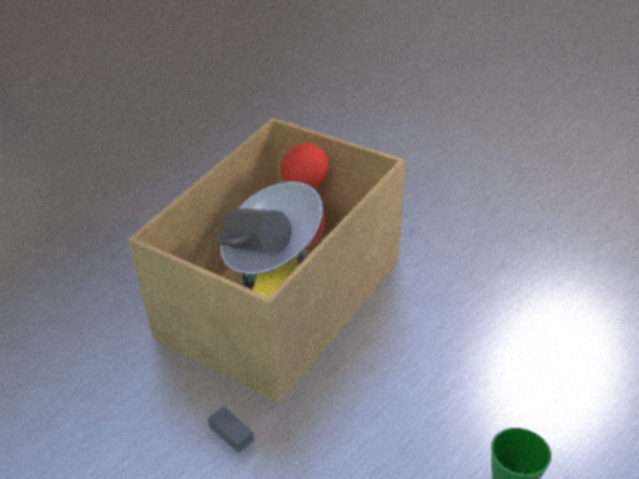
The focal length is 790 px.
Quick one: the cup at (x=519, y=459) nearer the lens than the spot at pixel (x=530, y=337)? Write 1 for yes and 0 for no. 1
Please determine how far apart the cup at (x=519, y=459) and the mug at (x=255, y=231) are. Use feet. The direct distance between the cup at (x=519, y=459) and the mug at (x=255, y=231) works out to 1.6 feet.
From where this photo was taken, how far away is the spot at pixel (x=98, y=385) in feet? The spot at pixel (x=98, y=385) lies at roughly 4.1 feet from the camera.
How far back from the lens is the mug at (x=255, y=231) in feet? The depth of the mug at (x=255, y=231) is 4.0 feet.
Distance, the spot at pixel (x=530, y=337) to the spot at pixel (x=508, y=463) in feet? The spot at pixel (x=530, y=337) and the spot at pixel (x=508, y=463) are 0.9 feet apart.
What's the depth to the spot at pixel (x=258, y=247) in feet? Along the camera's viewing axis, the spot at pixel (x=258, y=247) is 4.0 feet out.
